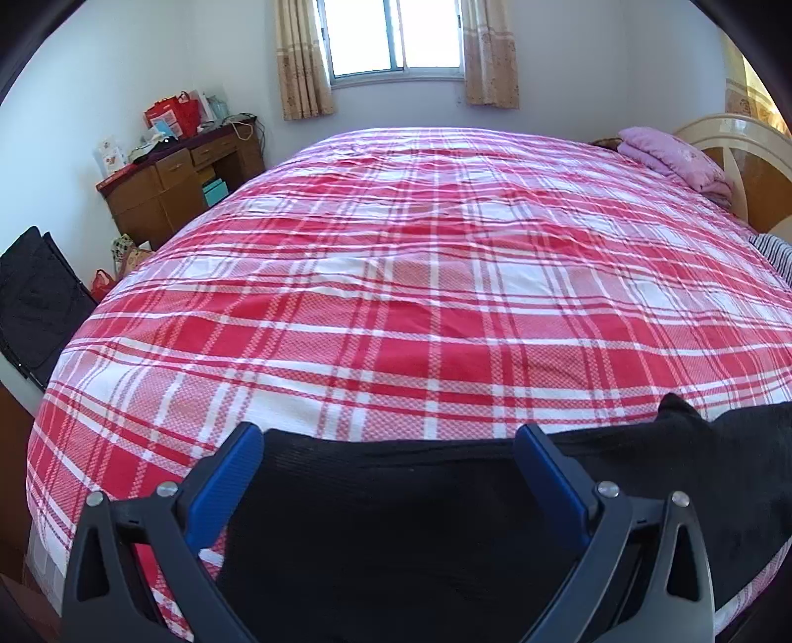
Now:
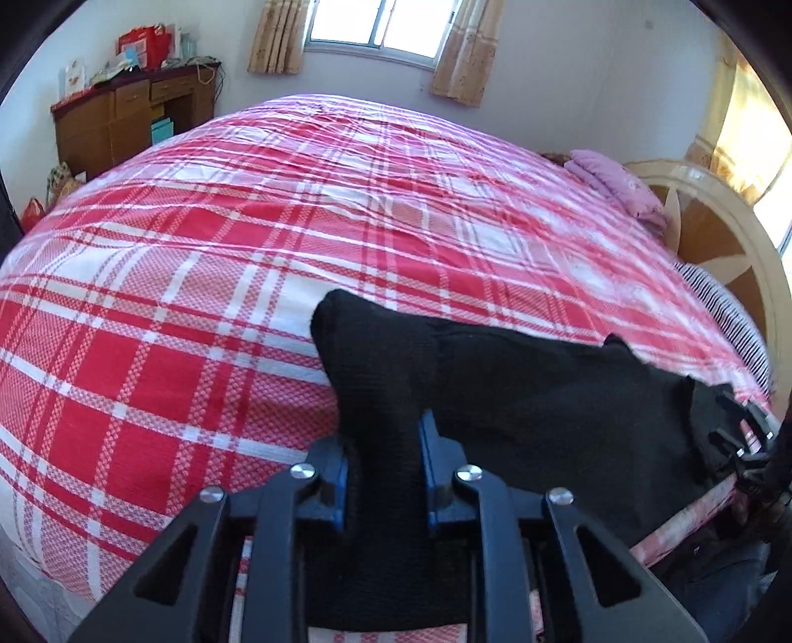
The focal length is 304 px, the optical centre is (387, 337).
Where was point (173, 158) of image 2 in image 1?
[187, 249]
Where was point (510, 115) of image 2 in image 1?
[552, 109]
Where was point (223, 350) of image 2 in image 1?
hidden
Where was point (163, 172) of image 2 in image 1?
[176, 269]
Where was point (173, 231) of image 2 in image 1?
[172, 345]
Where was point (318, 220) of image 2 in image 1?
[305, 308]
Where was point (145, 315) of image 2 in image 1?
[144, 436]
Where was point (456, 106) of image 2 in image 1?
[496, 111]
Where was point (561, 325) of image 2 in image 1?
[601, 391]
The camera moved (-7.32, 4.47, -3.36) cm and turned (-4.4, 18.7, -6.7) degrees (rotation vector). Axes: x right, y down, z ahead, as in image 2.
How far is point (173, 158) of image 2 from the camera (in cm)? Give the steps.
Same point in image 1: (187, 249)
Lens distortion: too large to triangulate
Depth by eye: about 24.3 cm
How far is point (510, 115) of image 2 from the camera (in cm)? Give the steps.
Same point in image 1: (552, 109)
Lens distortion: too large to triangulate
Depth by eye: about 166.7 cm
